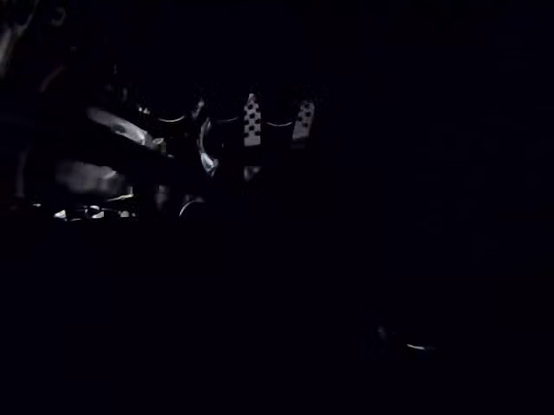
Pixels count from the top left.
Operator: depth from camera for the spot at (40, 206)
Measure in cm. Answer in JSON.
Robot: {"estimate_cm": 9.6}
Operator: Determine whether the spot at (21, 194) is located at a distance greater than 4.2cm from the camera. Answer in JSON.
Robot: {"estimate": true}
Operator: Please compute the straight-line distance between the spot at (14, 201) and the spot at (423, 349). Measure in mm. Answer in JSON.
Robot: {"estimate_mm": 143}
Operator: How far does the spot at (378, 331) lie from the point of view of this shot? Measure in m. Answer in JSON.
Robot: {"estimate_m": 0.077}
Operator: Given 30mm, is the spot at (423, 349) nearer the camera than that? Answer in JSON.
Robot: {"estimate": false}
